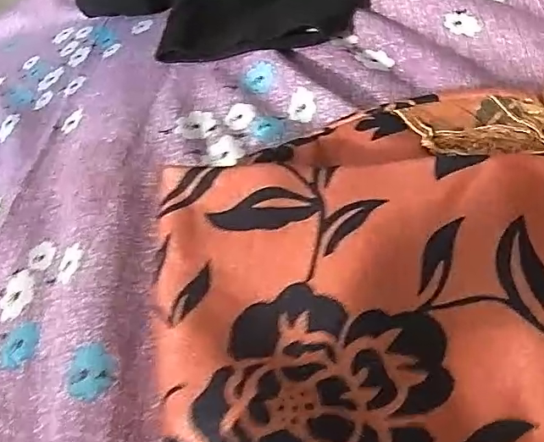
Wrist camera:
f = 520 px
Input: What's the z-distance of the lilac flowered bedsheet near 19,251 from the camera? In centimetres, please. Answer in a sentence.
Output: The depth of the lilac flowered bedsheet near 19,251 is 24.2 centimetres.
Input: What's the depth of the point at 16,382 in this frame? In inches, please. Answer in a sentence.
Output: The point at 16,382 sits 7.3 inches from the camera.
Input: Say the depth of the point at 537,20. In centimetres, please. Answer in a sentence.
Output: Relative to the camera, the point at 537,20 sits at a depth of 27.5 centimetres.
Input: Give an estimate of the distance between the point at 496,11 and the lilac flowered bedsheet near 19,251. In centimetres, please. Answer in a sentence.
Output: The vector from the point at 496,11 to the lilac flowered bedsheet near 19,251 has a length of 29.6 centimetres.
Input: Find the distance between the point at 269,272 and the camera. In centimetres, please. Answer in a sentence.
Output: The camera is separated from the point at 269,272 by 15.9 centimetres.
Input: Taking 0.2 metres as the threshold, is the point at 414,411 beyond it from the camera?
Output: no
